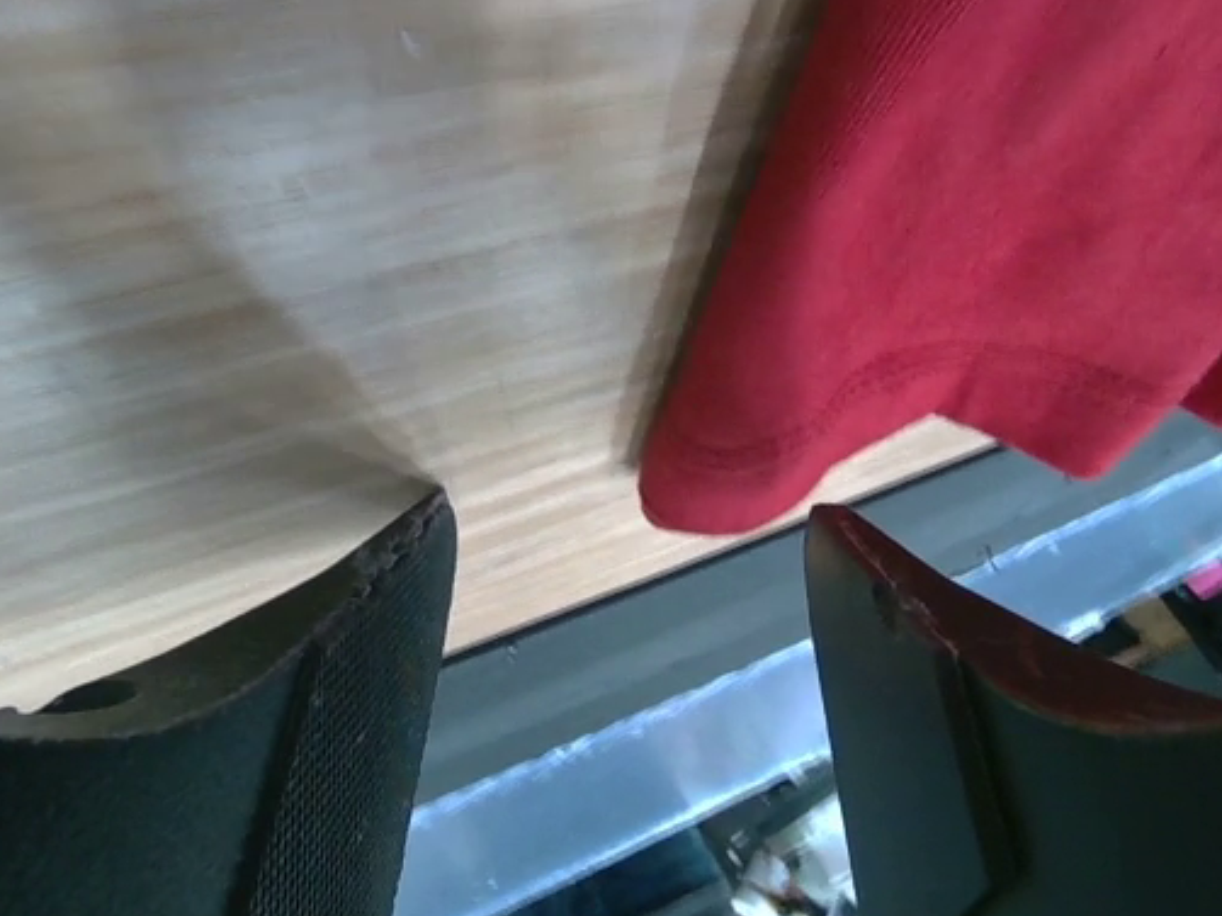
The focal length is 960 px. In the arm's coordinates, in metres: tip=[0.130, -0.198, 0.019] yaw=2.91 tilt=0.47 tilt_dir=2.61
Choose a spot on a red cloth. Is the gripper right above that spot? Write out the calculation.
Red cloth: at (1099, 166)
Going straight down, the gripper lands at: (600, 442)
Offset right in the picture ≈ 0.070 m
Offset up in the picture ≈ 0.043 m
Picture right, in the arm's axes = (cos(yaw), sin(yaw)) = (cos(2.91), sin(2.91)) = (-0.973, 0.230)
Picture up, in the arm's axes = (-sin(yaw), cos(yaw)) = (-0.230, -0.973)
Move = offset right × picture right + offset up × picture up = 0.070 × (-0.973, 0.230) + 0.043 × (-0.230, -0.973) = (-0.078, -0.026) m
New position = tip + move = (0.130, -0.198) + (-0.078, -0.026) = (0.052, -0.224) m
Length of the move = √((-0.078)² + (-0.026)²) = 0.082 m
Lined up (within 0.02 m)? 0.082 ≥ 0.02, so no
